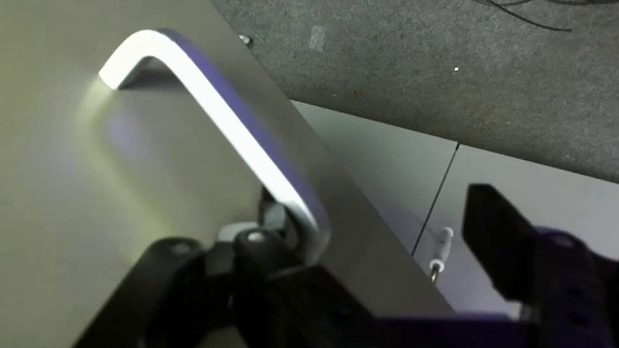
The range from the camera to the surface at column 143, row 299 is 0.096m.
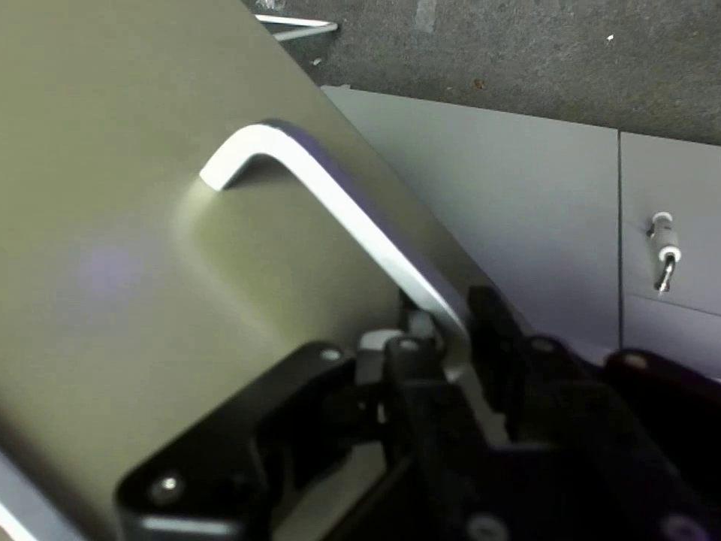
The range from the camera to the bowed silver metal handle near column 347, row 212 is 0.153m.
